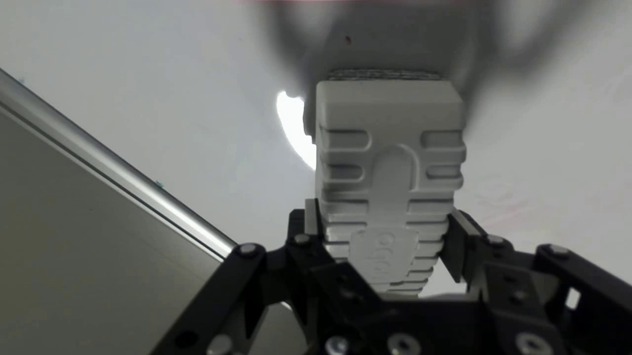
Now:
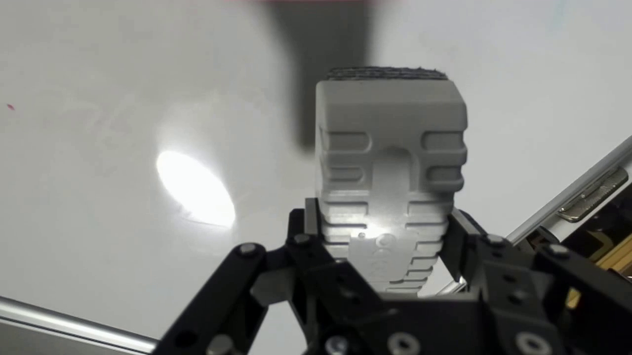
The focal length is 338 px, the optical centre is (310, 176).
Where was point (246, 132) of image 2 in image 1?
[594, 141]
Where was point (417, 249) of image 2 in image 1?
moved
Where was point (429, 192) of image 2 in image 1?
moved
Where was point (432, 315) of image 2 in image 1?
on the gripper
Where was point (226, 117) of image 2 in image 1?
[586, 115]
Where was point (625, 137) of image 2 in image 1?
out of view
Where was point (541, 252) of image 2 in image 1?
on the gripper
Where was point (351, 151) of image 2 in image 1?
moved
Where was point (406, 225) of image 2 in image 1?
moved
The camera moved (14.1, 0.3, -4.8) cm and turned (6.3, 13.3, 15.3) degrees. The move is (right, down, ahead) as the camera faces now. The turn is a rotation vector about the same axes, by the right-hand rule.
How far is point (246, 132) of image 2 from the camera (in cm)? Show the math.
In image 1: (594, 141)
Lens distortion: small
Without the rotation = (594, 141) rotated by (-6.3, -13.3, -15.3) degrees = (467, 127)
Disparity in x = 467 - 246 = 221 px
Pixels from centre = 467 - 310 = 157 px
Depth = (focal length * move right - pixels from centre * move ahead) / disparity = (338 * 14.1 - 157 * (-4.8)) / 221 = (4765.8 - (-753.6)) / 221 = 5519.4 / 221 = 25.0 cm
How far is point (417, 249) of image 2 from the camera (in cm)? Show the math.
In image 1: it moved, so can't triangulate
Depth ≈ 15.1 cm
